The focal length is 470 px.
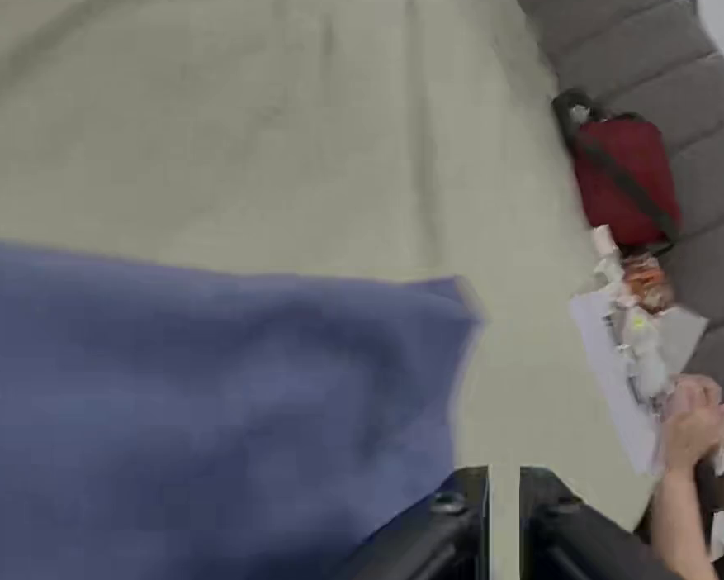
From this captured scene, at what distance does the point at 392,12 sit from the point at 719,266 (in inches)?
25.76

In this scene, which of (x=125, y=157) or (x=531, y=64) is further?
(x=531, y=64)

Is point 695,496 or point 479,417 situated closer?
point 479,417

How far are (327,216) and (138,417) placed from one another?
0.461ft

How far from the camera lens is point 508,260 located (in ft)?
1.248

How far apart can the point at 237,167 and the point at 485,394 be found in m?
0.196

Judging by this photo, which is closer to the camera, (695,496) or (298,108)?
(298,108)

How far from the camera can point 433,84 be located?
397mm

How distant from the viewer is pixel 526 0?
0.915 m

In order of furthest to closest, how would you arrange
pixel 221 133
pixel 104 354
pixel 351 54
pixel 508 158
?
pixel 508 158, pixel 351 54, pixel 221 133, pixel 104 354

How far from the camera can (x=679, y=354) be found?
25.48 inches

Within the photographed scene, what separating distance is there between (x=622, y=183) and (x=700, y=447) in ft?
1.364

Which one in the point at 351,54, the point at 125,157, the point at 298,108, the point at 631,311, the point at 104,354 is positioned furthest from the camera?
the point at 631,311

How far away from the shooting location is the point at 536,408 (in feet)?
1.063

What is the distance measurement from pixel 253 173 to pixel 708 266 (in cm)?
75.1

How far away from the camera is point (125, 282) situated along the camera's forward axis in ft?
0.453

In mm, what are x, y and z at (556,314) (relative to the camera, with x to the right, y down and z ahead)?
(182, 25, 418)

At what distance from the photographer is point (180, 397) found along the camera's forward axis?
140 mm

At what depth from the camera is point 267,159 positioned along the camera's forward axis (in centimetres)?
22.0

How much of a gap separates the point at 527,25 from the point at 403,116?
77.4 cm

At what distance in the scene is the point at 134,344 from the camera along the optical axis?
136mm

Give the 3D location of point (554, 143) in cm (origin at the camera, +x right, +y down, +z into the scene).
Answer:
(29.3, -23.3, 66.6)

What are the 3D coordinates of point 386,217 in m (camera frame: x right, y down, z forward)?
(0.014, -0.042, 0.275)
